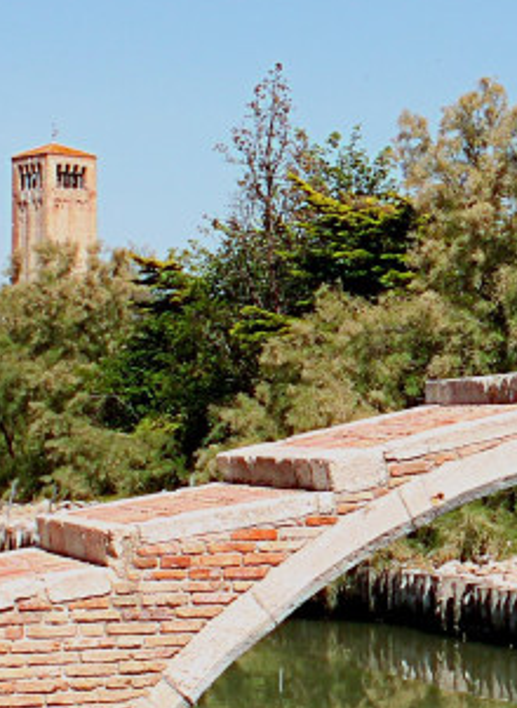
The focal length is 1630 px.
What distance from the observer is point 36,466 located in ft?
102

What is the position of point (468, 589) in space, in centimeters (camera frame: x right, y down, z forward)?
(225, 252, 1746)

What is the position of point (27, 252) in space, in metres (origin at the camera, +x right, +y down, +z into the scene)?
(-5.75, -2.51, 40.43)

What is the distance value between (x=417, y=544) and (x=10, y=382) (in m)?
13.8

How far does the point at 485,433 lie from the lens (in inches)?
353

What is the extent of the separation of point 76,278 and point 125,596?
2488cm

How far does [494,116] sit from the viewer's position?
21.2 meters

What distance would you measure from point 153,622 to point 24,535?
15585 mm

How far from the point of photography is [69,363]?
31.0 meters

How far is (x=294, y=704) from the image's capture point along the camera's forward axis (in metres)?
15.0

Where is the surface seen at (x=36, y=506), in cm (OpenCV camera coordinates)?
(-408, 280, 2995)

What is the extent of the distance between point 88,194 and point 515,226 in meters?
49.0

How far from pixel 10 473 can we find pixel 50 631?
24685 mm

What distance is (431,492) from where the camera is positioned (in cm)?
875

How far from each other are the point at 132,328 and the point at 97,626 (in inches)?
917

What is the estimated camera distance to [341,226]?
25.1m

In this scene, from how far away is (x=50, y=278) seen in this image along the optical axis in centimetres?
3247

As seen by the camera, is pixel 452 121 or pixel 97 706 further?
pixel 452 121

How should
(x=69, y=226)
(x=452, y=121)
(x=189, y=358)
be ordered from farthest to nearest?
(x=69, y=226)
(x=189, y=358)
(x=452, y=121)

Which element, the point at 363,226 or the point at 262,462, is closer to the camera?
the point at 262,462

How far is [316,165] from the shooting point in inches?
1187

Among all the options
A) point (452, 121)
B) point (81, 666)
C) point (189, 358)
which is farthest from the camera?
point (189, 358)

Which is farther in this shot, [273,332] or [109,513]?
[273,332]
